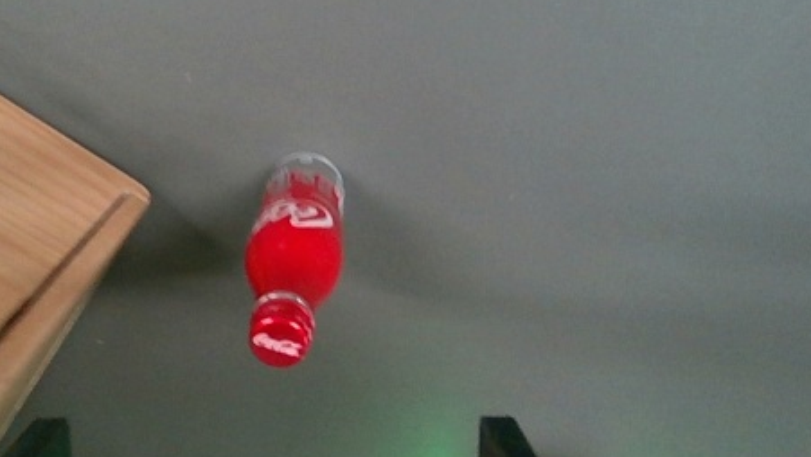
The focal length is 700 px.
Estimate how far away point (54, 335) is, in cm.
32.5
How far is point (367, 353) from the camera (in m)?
0.518
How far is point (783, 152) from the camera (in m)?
0.450
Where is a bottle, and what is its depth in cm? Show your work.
Pixel: (295, 236)
Endpoints: (245, 259), (340, 259)
Size in pixels = 340 - 245 = 95 px
Physical size ≈ 4.9 cm
Distance from the camera = focal length * physical size / size in pixels = 700 * 4.9 / 95 = 36.1 cm
